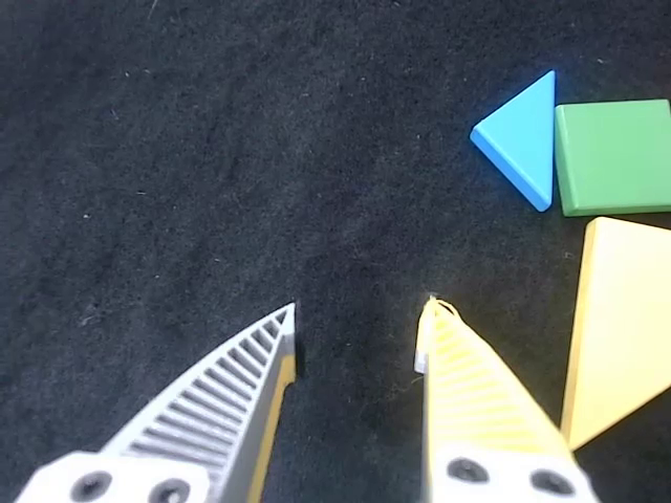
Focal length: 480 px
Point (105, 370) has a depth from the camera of 14.9 cm.
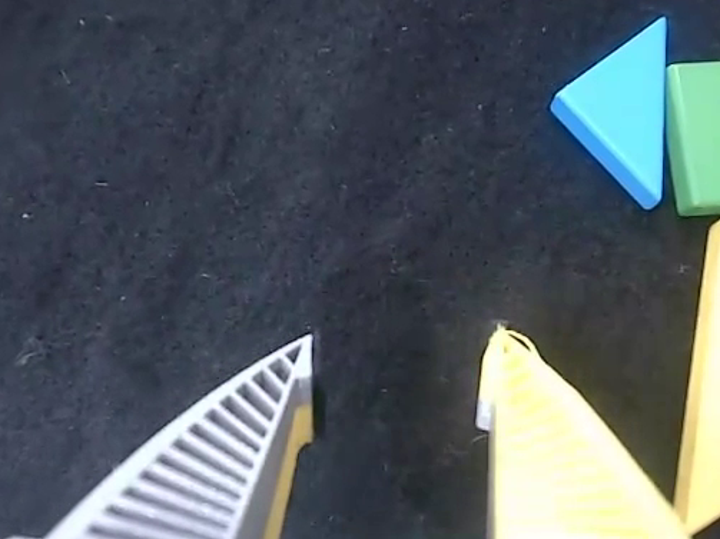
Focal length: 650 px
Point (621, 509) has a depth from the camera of 9.2 cm.
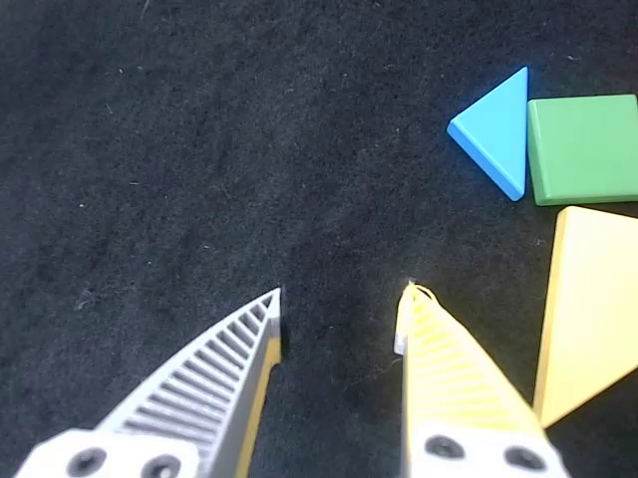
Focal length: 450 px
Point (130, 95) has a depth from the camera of 17.0 cm.
